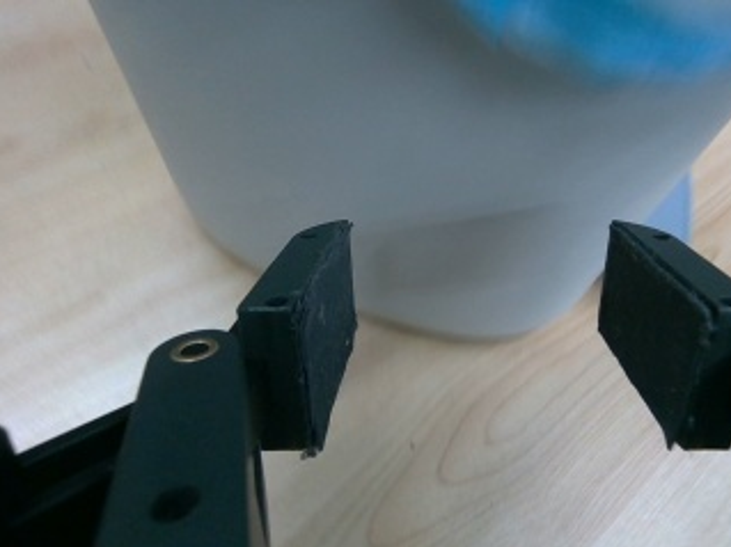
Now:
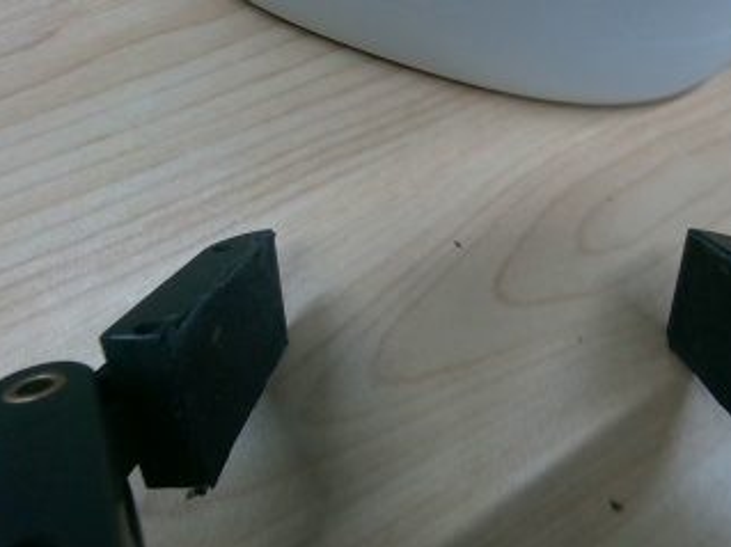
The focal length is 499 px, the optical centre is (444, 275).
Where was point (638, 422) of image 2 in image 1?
out of view
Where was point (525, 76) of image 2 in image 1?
[447, 328]
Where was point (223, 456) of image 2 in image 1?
on the gripper
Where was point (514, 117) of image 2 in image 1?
[440, 348]
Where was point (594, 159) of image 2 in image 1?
[491, 375]
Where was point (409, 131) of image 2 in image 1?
[372, 363]
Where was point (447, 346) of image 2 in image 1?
[412, 519]
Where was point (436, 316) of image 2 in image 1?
[403, 499]
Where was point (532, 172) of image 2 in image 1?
[454, 388]
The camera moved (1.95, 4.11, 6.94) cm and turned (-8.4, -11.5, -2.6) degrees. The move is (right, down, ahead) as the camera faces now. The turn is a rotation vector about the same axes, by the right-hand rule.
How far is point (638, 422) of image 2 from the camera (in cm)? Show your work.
Match in image 1: out of view, so can't triangulate
Depth ≈ 9.6 cm
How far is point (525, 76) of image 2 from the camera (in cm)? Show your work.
Match in image 1: (447, 328)
Lens distortion: small
With the camera's turn undone = (447, 328) rotated by (8.4, 11.5, 2.6) degrees = (548, 257)
Shift in y = 257 − 76 = 181 px
Pixels from centre = 257 − 275 = -18 px
Depth = (focal length × move down − pixels from centre × move ahead) ÷ shift = (499 × 4.11 − (-18) × 6.94) ÷ 181 = (2050.89 − (-124.92)) ÷ 181 = 2175.81 ÷ 181 = 12.0 cm
